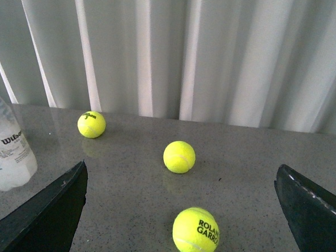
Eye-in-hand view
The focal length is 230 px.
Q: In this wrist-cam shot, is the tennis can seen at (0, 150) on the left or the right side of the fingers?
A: Left, I think.
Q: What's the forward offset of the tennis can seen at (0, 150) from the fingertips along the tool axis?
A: 0.180 m in the pointing direction.
